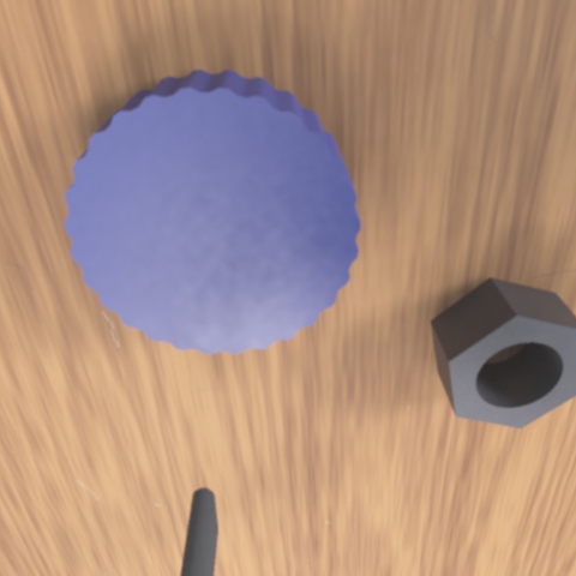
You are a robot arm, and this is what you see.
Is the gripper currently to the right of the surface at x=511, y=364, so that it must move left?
No.
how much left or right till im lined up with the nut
30 mm right.
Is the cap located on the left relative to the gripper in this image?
Yes.
